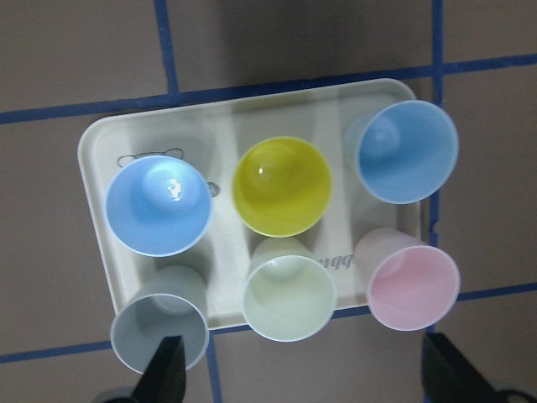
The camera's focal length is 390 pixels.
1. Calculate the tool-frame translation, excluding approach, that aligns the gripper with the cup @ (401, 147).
The alignment correction needed for the cup @ (401, 147) in the end effector's frame is 9.9 cm to the right and 8.5 cm up.
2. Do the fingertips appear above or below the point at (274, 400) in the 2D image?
In the 2D image, the fingertips are above the point at (274, 400).
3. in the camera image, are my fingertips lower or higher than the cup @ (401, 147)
The fingertips are lower in the camera image.
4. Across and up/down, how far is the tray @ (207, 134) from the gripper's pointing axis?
Go 7.1 cm to the left and 9.7 cm up.
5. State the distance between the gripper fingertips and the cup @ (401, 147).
Close to 23.0 cm.
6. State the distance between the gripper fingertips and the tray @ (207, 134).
Close to 23.4 cm.
